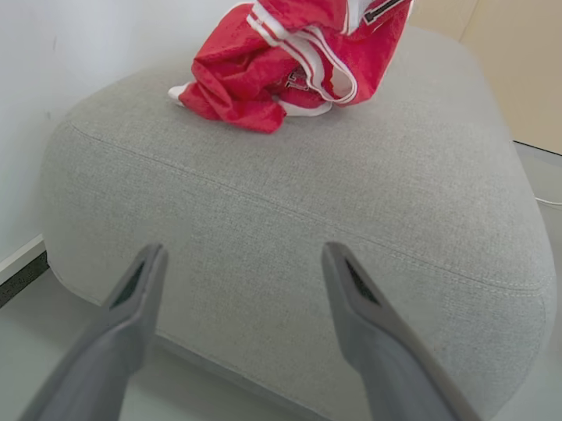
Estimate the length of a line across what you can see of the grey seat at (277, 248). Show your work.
True size ≈ 56.1 cm
Edge pixels: (60, 281), (538, 210)
Size in the image = √((538 - 60)² + (281 - 210)²) = 483 px
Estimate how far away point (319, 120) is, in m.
0.415
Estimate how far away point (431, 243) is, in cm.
32.7
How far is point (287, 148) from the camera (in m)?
0.379
